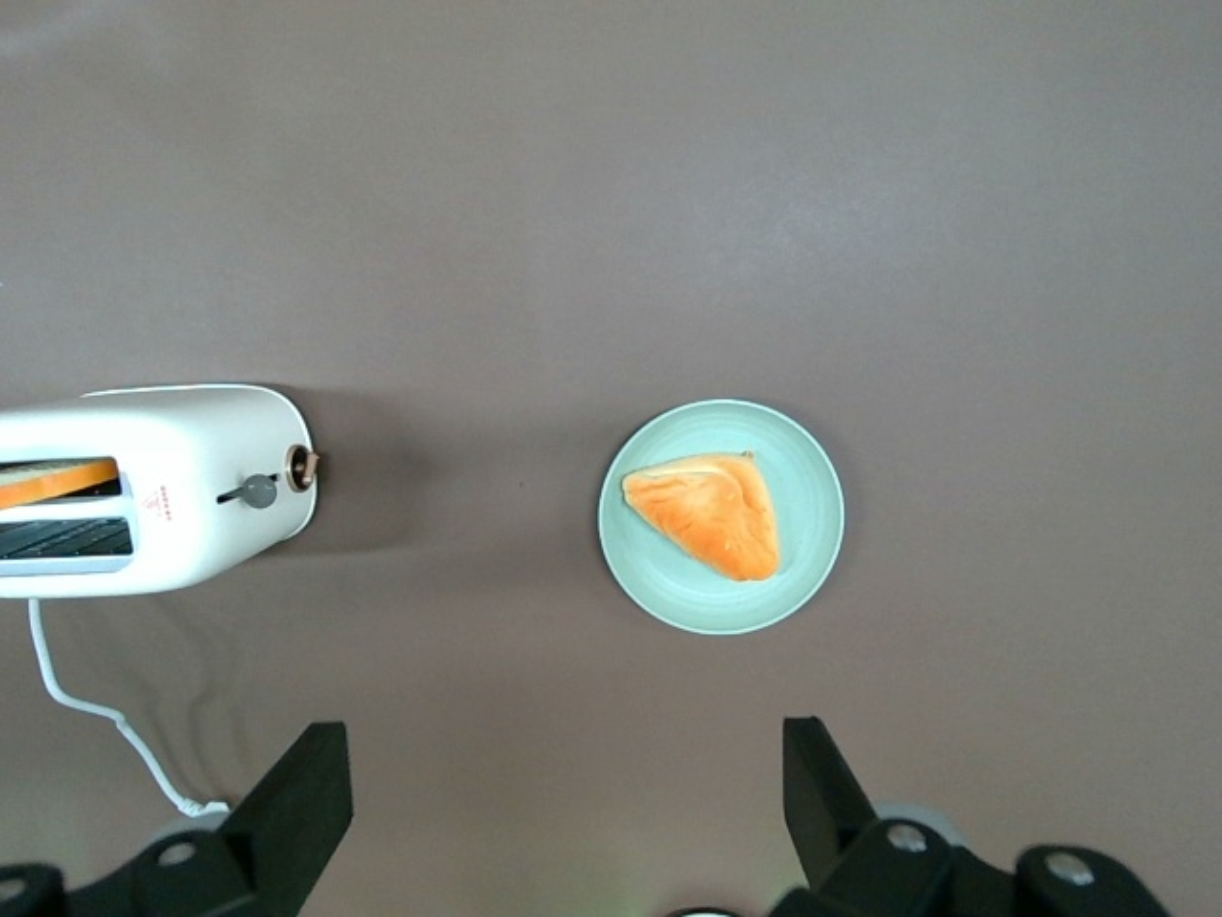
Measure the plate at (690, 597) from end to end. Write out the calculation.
Actual span ≈ 20.0 cm
Endpoints: (598, 516), (842, 516)
Apparent span = 842 - 598 = 244 px
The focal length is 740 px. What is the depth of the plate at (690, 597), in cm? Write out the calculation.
Depth = focal length × actual span / apparent span = 740 × 20.0 / 244 = 60.7 cm
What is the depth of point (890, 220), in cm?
56.8
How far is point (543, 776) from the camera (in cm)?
68.0
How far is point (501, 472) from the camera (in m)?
0.63
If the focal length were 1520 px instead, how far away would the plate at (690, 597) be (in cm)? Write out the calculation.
Depth = focal length × actual span / apparent span = 1520 × 20.0 / 244 = 124.6 cm
